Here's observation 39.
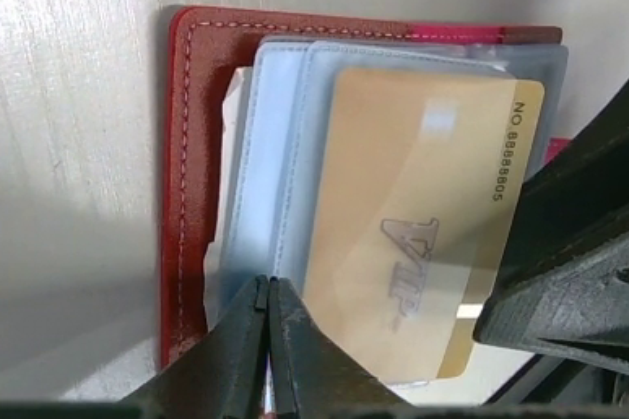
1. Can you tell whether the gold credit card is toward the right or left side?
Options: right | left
right
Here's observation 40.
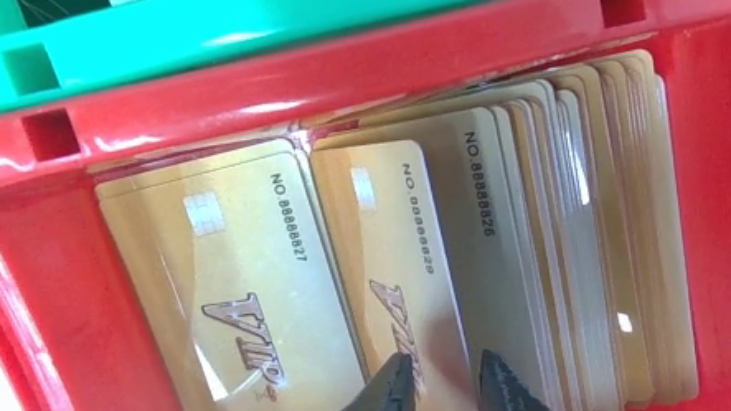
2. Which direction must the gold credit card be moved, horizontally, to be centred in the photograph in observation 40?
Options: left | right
right
